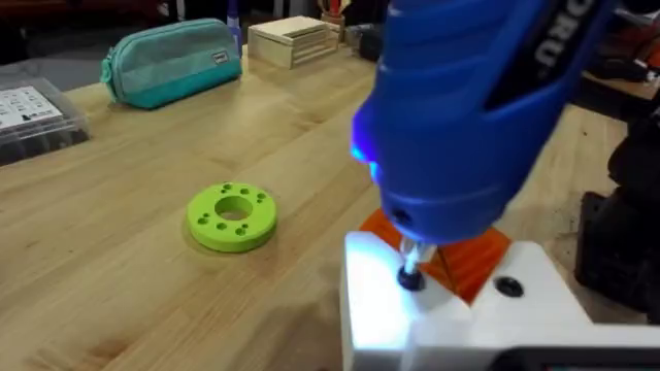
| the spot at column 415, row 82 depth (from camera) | 0.087 m. |
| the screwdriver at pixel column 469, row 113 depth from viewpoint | 0.083 m. |
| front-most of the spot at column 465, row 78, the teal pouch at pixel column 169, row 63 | The spot at column 465, row 78. |
